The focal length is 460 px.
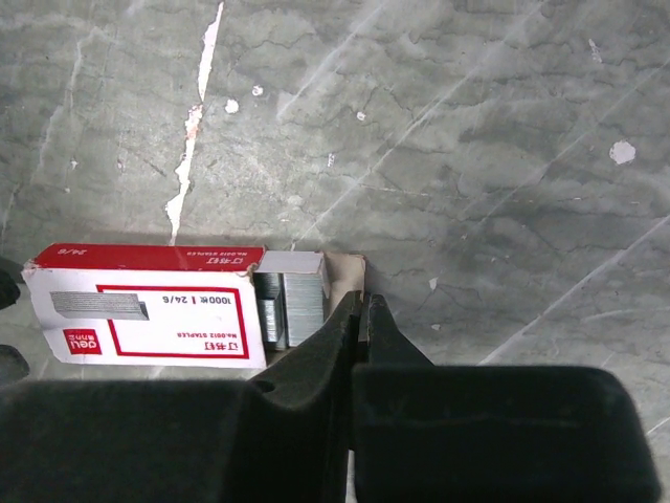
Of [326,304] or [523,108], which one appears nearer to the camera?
[523,108]

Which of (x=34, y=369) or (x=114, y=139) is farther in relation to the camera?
(x=34, y=369)

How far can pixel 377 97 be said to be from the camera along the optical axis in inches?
4.89

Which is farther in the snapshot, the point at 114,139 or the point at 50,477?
the point at 114,139

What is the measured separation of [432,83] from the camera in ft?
0.396

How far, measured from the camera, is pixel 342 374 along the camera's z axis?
87mm

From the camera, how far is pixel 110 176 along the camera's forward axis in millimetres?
144

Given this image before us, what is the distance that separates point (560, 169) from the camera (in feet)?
0.415

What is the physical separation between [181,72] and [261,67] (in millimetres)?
22

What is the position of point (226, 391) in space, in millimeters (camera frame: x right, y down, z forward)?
(-8, 10, 35)

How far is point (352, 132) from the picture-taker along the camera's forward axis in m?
0.129

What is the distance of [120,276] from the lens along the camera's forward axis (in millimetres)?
142

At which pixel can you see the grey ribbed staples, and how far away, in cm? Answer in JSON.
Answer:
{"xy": [291, 302], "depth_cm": 14.4}

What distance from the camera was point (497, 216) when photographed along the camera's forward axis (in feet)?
0.444

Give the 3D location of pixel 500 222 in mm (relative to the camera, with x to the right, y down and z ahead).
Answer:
(52, -9, 136)

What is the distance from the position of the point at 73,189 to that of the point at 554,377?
15.2 centimetres

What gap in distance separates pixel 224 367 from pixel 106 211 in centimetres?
6.2

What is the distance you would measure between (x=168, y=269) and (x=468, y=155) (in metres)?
0.095
